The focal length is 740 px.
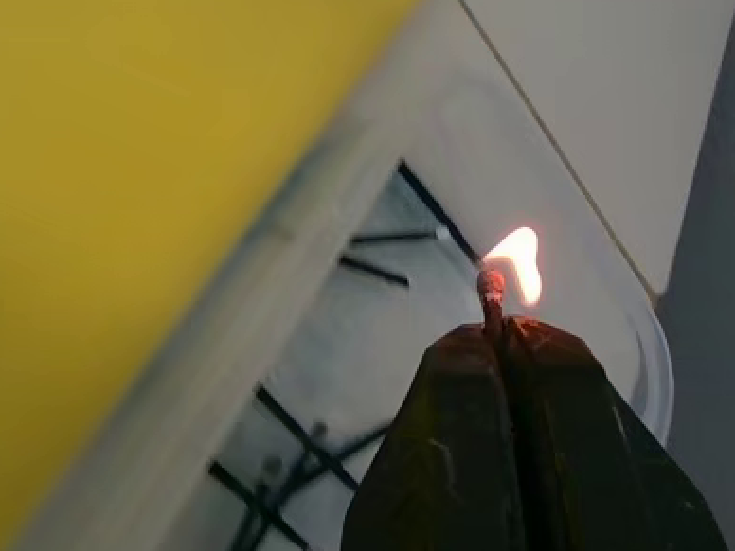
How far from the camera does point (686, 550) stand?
0.061 meters

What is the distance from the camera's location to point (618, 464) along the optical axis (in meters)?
0.066

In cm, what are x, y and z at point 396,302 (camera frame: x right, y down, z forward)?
(1.0, 0.9, 24.6)

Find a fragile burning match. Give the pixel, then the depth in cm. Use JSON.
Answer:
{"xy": [491, 292], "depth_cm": 11.4}

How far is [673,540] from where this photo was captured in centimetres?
6.1

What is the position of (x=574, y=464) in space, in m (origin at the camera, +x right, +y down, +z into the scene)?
(0.019, 0.017, 0.066)

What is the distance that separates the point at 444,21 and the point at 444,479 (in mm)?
255

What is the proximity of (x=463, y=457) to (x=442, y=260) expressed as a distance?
200mm

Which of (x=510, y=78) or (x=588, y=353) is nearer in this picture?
(x=588, y=353)

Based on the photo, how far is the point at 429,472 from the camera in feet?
0.220

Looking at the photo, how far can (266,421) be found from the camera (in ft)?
0.681

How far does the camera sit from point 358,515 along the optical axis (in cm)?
6.7

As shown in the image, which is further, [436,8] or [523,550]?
[436,8]

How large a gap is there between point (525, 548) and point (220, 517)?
14.8 cm

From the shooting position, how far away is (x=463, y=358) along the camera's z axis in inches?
3.24

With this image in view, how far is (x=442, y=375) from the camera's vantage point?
3.10 inches

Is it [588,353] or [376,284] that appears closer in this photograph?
[588,353]
